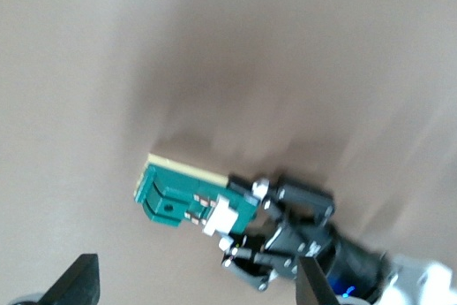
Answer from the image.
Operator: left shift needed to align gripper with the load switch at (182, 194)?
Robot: yes
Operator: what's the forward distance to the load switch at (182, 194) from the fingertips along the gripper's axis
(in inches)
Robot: approx. 5.8 inches
